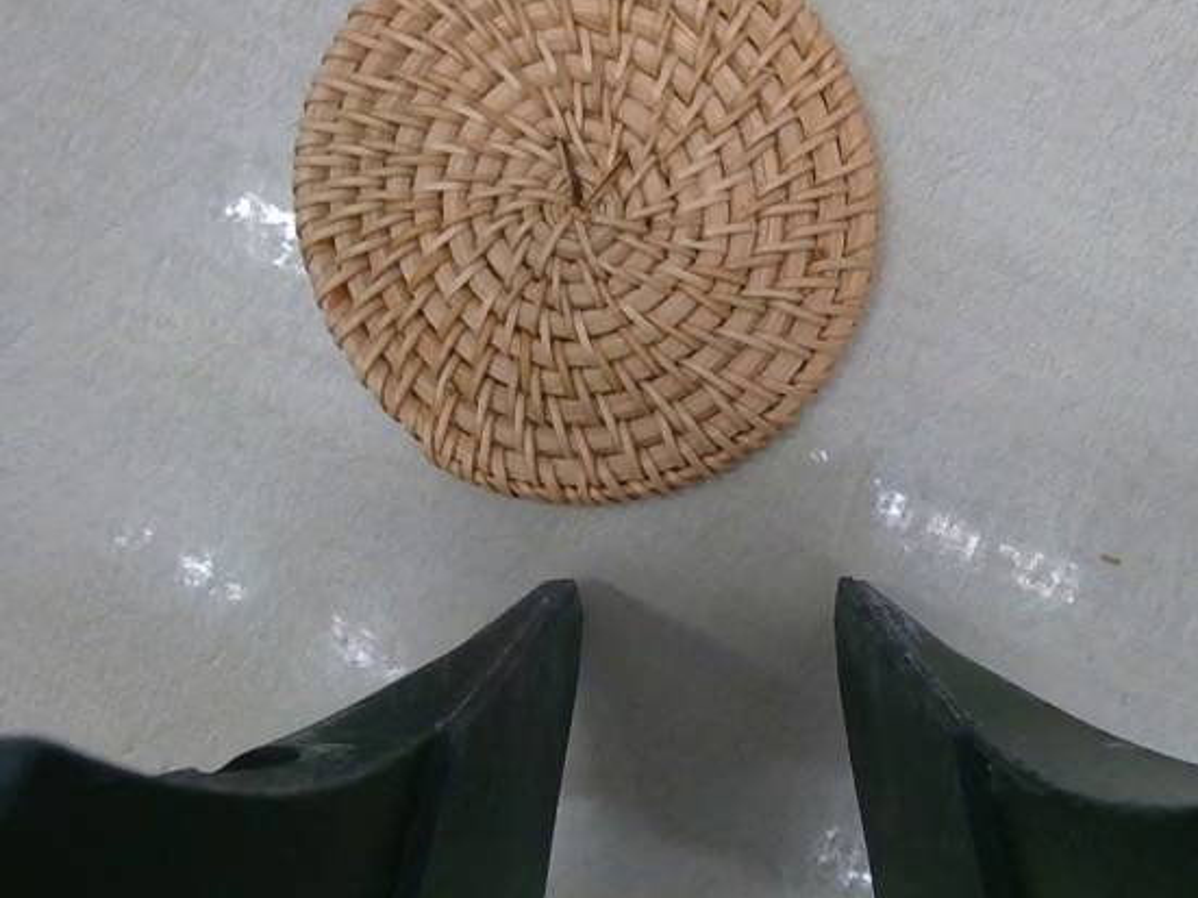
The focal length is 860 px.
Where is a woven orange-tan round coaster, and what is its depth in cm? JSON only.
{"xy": [588, 190], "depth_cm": 14.4}
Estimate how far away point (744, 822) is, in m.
0.16
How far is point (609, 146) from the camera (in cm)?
14.3
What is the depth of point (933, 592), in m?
0.15
